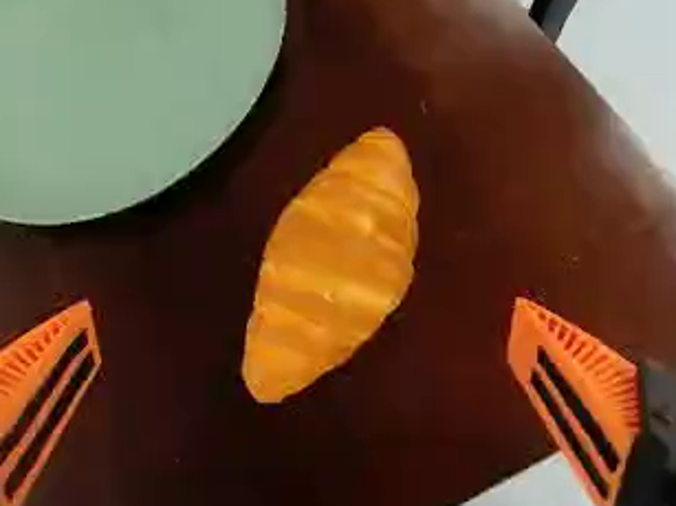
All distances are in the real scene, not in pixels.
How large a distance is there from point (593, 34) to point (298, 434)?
116.6 cm

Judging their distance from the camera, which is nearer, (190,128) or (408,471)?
(408,471)

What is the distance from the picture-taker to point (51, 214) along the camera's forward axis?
0.923 ft

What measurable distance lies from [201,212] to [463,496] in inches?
7.44

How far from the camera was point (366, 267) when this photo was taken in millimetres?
231

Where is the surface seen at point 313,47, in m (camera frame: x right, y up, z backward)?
(-0.015, 0.126, -0.312)

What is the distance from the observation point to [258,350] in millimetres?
236

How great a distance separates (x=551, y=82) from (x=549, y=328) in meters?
0.178

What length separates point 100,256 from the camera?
0.946 ft

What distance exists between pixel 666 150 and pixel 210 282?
3.455 feet

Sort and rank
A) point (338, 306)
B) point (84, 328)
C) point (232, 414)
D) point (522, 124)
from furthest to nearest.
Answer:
point (522, 124), point (232, 414), point (338, 306), point (84, 328)

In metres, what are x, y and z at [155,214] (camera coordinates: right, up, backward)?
(-0.104, 0.022, -0.292)

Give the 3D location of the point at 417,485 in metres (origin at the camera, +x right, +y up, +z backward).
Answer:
(0.034, -0.101, -0.243)

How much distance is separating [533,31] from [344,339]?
207 mm

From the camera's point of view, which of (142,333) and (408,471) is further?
(142,333)

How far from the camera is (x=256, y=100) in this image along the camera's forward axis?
0.939 feet

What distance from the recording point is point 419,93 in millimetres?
295

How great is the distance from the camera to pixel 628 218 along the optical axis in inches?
10.41

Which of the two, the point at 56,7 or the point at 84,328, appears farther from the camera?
the point at 56,7

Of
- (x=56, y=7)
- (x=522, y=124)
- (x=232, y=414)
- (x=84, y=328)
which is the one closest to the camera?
(x=84, y=328)

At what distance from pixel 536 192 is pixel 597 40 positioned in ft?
3.400

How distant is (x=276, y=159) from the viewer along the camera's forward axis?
29.3 centimetres

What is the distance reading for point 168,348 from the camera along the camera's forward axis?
0.270 m
